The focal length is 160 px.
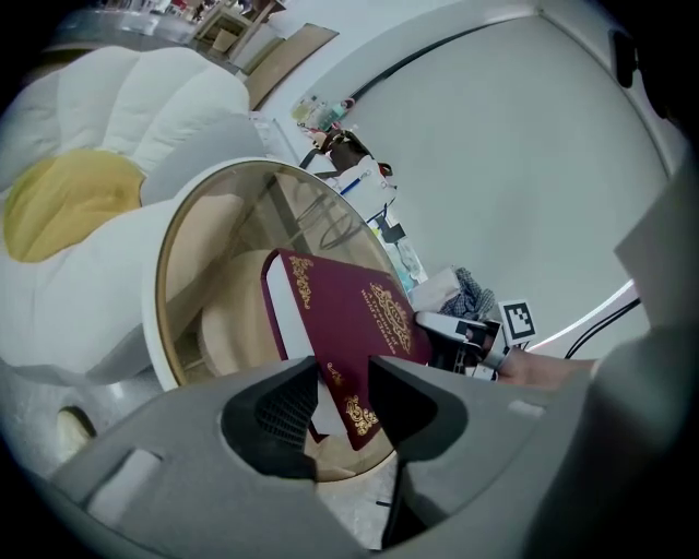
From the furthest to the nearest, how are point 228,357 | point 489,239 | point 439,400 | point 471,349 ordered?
point 489,239 > point 228,357 > point 471,349 > point 439,400

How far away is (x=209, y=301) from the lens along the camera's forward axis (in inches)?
11.55

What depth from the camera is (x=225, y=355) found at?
0.285 metres

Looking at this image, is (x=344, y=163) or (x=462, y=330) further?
(x=344, y=163)

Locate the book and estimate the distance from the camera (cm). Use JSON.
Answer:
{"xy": [350, 318], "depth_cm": 14.9}

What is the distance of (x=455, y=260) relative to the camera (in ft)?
2.223

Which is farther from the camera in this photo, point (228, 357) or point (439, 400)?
point (228, 357)

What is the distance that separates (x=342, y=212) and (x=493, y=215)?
0.661 meters

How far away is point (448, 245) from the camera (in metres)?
0.687

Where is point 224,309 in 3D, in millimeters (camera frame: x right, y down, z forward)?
(-280, 75, 318)

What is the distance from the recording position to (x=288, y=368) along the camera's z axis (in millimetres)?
88

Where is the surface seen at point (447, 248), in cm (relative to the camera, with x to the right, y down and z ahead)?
(46.0, -13.1, 69.1)

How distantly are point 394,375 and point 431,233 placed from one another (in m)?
0.781

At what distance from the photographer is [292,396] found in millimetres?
79

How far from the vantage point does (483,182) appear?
1.817 feet

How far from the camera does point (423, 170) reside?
68.5 centimetres

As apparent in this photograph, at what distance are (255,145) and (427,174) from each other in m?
0.740

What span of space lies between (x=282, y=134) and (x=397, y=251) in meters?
0.922
